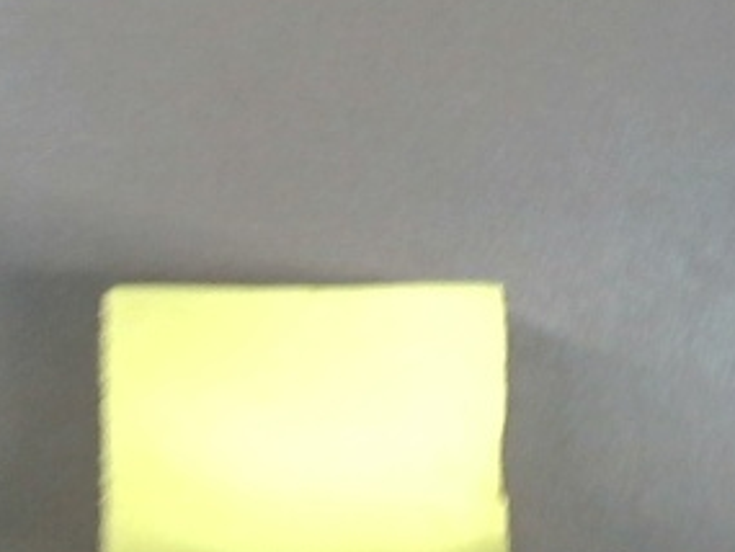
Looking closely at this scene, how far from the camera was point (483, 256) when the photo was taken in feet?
0.719

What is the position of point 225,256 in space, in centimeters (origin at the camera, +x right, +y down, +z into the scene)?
(-3.1, -0.4, 21.7)

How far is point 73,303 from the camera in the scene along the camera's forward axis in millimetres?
215

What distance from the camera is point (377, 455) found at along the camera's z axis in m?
0.157

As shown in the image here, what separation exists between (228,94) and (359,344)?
0.276ft

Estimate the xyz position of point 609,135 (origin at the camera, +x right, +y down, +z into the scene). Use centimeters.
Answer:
(5.4, -3.1, 22.1)

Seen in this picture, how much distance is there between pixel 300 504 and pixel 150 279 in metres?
0.078

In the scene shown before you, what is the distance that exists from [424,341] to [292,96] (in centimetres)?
8.2

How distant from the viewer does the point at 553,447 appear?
0.718 ft

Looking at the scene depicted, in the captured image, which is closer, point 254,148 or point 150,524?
point 150,524

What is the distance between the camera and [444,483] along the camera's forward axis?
6.19 inches

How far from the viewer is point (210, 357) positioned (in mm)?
157

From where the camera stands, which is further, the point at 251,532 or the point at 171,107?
the point at 171,107

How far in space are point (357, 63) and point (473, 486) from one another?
0.336ft

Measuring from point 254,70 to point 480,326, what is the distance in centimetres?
9.0

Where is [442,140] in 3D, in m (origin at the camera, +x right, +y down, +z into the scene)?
(0.016, -0.030, 0.219)

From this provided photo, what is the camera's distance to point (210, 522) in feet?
0.510

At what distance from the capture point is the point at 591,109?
8.70 inches

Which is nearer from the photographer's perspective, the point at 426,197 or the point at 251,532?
the point at 251,532

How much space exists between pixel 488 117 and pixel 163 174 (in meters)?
0.072

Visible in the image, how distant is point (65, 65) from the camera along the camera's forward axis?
0.710 ft
